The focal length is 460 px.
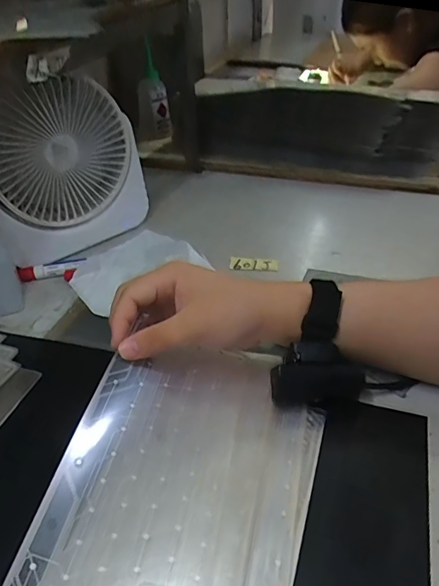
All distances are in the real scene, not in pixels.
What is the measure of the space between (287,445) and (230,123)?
64.5 cm

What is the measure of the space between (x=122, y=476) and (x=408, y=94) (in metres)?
0.803

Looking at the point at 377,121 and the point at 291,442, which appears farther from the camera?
the point at 377,121

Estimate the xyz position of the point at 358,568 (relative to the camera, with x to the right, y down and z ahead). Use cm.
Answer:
(8.3, 16.4, 27.5)

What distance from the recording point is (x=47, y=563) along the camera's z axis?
261mm

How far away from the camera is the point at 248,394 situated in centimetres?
37.4

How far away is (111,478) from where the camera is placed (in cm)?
30.3

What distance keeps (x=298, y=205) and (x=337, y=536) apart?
42.7 centimetres

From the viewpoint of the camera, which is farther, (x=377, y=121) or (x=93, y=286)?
(x=377, y=121)

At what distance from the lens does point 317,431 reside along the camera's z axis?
1.152 ft

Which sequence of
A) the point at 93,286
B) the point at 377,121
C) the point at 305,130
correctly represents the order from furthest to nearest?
the point at 305,130 → the point at 377,121 → the point at 93,286

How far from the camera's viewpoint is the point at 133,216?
595mm

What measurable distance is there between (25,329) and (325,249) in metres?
0.351

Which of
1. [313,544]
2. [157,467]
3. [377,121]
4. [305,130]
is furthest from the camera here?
[305,130]

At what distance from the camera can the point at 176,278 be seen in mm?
357

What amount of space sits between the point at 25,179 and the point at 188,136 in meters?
0.334

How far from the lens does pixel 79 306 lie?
1.615ft

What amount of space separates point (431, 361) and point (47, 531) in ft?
0.960

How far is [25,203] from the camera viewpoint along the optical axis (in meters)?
0.520

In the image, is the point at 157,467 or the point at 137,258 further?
the point at 137,258

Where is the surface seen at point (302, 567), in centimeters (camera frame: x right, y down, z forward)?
(5.0, 16.4, 27.6)

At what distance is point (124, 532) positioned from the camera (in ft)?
0.934

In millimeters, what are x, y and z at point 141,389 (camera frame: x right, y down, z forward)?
(-59, 73, 348)
